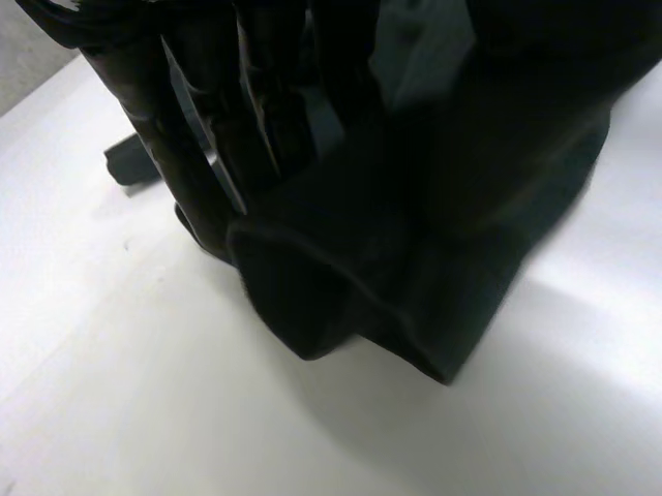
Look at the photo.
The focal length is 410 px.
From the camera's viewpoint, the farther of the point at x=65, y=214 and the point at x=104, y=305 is the point at x=65, y=214.
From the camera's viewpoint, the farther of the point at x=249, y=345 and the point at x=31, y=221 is the point at x=31, y=221.
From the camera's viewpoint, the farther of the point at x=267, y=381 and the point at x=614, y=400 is the point at x=267, y=381.
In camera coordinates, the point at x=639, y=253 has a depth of 4.9 inches.
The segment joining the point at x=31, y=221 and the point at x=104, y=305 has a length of 6.2 inches.
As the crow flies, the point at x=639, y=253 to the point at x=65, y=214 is 13.2 inches.
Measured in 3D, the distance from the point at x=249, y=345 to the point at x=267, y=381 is 0.7 inches.
